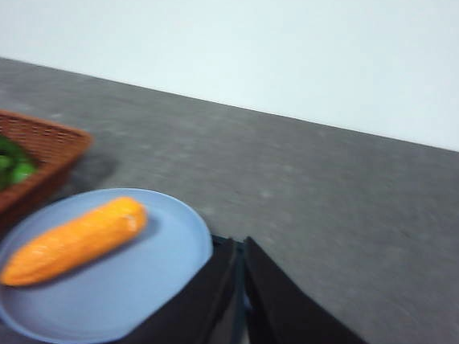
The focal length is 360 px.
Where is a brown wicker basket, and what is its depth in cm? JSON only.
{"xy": [55, 145], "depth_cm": 49.3}
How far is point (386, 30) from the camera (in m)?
0.62
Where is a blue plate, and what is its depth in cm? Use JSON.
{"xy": [92, 305], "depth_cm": 33.0}
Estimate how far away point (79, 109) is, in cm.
69.1
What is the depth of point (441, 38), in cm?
60.4
